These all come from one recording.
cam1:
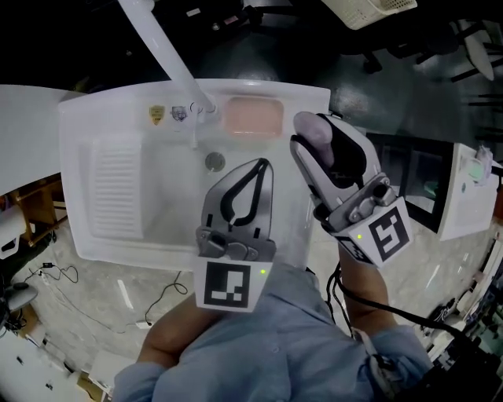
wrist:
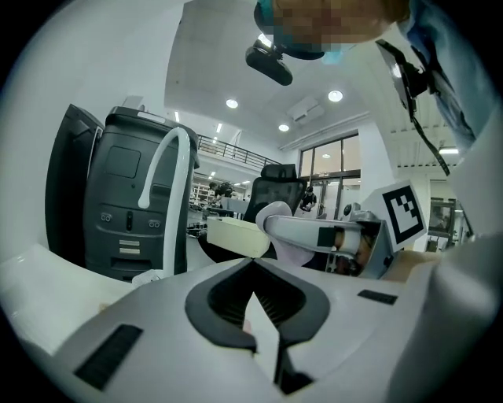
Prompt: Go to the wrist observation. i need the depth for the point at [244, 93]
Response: 3.74 m

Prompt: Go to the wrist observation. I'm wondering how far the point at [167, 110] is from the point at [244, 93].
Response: 3.63 m

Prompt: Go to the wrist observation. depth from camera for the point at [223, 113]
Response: 4.74 m

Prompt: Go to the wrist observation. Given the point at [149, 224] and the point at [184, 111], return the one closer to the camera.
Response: the point at [149, 224]

